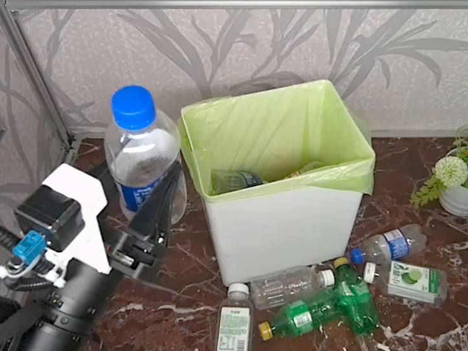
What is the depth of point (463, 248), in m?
1.028
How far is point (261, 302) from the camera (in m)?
0.896
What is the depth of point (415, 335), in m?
0.903
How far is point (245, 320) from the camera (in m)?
0.879
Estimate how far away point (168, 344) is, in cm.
88.9
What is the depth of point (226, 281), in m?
0.944
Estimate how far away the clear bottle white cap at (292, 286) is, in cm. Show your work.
Opposite edges: (251, 298), (334, 275)
Real size ≈ 16.9 cm
Apparent size = √((334 - 251)² + (298 - 275)²) = 86 px
Focal length ≈ 470 px
Depth = focal length · real size / apparent size = 470 · 16.9 / 86 = 92.4 cm
